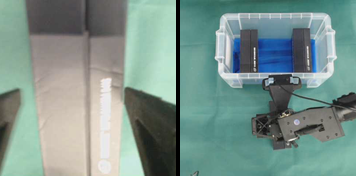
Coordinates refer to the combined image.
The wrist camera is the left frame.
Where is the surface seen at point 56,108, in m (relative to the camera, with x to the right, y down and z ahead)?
(-0.019, 0.013, 0.176)

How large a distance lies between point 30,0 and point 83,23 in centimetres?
3.0

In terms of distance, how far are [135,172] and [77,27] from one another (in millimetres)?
219

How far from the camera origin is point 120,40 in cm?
15.5

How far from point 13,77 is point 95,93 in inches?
4.73

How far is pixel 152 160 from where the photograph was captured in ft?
0.41

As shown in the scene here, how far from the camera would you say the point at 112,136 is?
187mm

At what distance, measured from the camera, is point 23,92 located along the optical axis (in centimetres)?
27.3

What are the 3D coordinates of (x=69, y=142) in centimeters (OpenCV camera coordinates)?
(-1.2, 3.6, 18.8)

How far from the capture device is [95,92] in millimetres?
171

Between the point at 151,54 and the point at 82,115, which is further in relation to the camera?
the point at 151,54

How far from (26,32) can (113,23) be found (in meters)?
0.12

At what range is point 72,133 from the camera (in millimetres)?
185

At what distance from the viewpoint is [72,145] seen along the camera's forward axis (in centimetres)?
19.0

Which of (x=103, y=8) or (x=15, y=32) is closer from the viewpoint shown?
(x=103, y=8)

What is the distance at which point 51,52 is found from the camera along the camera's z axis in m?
0.16

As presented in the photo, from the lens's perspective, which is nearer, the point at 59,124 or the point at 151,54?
the point at 59,124

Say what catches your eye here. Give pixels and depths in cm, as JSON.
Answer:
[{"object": "black box", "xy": [78, 103], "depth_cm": 17.4}]
